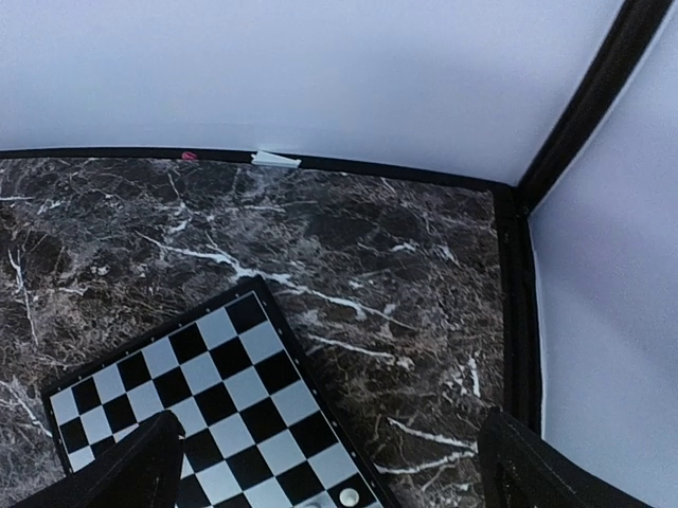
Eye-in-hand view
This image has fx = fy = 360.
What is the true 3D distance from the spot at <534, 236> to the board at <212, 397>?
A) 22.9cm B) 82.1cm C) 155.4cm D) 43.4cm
D) 43.4cm
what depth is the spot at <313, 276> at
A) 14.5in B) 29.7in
A) 14.5in
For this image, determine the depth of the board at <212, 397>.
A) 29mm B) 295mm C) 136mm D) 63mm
B) 295mm
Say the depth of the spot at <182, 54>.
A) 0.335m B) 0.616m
A) 0.335m
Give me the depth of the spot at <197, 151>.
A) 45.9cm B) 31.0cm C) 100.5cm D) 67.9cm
A) 45.9cm
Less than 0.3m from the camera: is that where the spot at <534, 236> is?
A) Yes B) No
B) No
